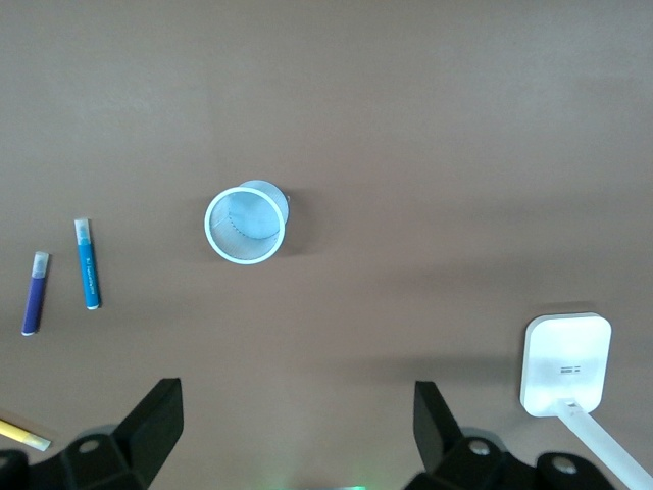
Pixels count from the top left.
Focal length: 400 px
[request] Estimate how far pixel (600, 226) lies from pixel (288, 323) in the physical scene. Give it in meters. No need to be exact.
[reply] 0.46 metres.
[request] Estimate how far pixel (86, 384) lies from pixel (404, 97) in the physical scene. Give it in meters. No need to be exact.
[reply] 0.63 metres.
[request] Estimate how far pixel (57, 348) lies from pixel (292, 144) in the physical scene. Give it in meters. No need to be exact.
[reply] 0.47 metres.
